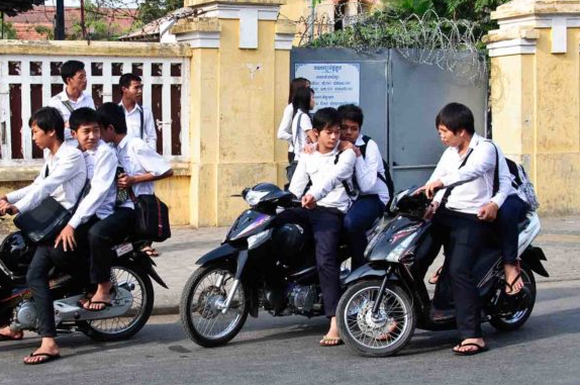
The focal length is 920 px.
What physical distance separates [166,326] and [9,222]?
3.69 meters

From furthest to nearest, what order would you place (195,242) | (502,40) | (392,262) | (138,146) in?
(502,40) → (195,242) → (138,146) → (392,262)

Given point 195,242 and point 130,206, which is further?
point 195,242

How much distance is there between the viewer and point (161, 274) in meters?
8.49

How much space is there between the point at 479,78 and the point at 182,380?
7798 mm

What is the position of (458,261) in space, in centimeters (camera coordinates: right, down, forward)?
(108, 44, 597)

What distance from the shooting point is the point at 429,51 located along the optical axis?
11.7 m

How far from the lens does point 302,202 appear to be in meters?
6.02

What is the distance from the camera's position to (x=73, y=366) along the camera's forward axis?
5.76 meters

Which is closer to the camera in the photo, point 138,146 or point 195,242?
point 138,146

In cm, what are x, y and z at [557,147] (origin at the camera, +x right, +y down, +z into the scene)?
(335, -57, 1165)

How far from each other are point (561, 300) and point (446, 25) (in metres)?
5.41

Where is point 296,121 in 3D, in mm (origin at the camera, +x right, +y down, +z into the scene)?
(67, -725, 9428)

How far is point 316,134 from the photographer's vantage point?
6.33 metres

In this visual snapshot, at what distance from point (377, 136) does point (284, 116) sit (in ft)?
6.78

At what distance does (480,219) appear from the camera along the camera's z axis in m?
5.95

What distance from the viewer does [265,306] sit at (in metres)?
6.20

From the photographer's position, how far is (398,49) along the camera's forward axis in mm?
11554

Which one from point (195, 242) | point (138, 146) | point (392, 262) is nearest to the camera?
point (392, 262)

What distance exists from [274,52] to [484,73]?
309 cm

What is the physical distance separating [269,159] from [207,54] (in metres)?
1.41

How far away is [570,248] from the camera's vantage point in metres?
10.0

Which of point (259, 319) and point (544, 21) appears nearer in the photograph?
point (259, 319)
